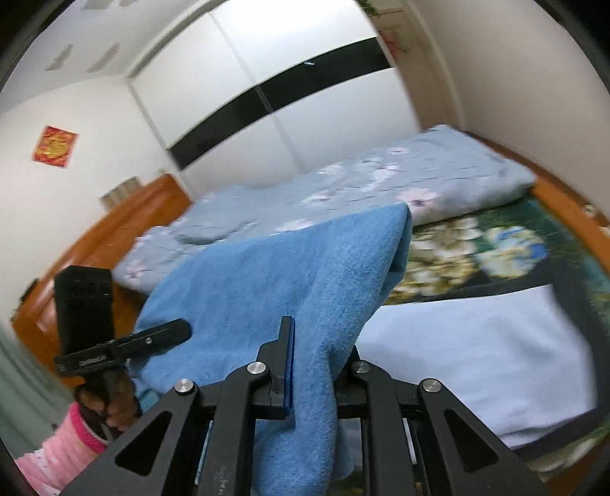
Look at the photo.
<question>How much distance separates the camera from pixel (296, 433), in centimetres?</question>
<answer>Pixel (296, 433) sits about 6.8 centimetres away.</answer>
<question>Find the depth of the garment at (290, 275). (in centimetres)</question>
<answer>Close to 14.1 centimetres.</answer>
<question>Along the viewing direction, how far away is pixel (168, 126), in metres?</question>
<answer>Roughly 1.655 metres from the viewpoint.</answer>
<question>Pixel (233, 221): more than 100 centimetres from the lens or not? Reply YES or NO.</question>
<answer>YES</answer>
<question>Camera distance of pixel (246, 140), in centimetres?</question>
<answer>Roughly 171.7 centimetres from the viewpoint.</answer>
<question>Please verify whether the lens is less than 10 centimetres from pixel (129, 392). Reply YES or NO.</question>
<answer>NO</answer>
